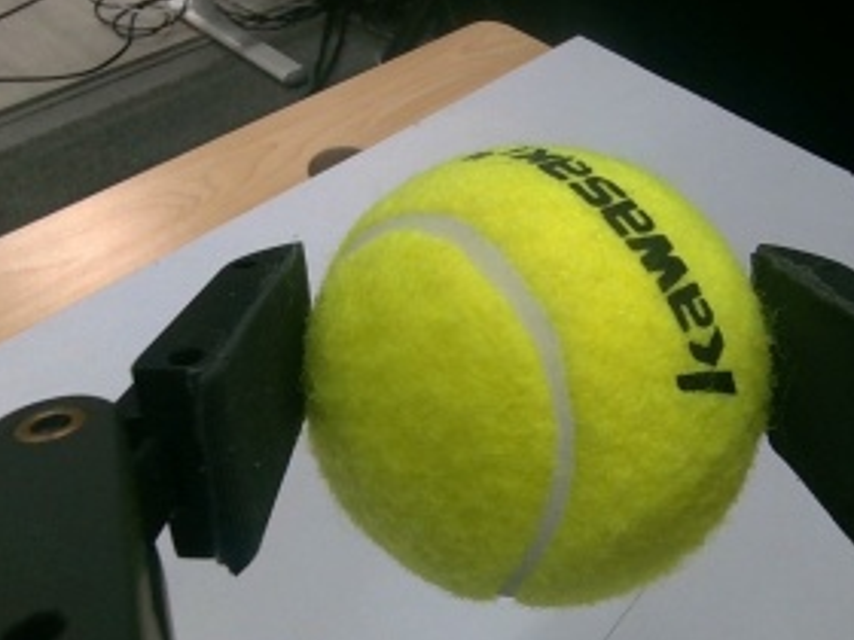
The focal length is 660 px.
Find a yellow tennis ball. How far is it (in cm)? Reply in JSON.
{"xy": [535, 376], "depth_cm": 6.3}
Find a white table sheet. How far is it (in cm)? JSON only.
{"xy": [788, 623], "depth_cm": 27.1}
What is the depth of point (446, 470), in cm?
6.9
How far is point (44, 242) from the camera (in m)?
0.398
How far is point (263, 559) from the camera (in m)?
0.265
